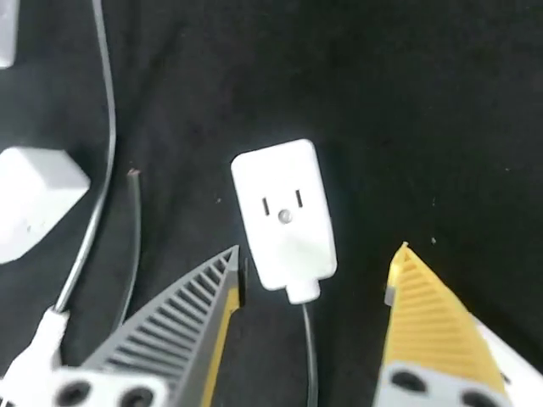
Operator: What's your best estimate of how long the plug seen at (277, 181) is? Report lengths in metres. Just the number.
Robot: 0.057
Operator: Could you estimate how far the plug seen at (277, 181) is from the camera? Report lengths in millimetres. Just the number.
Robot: 135
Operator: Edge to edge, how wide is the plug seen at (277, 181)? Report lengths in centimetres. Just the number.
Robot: 3.0
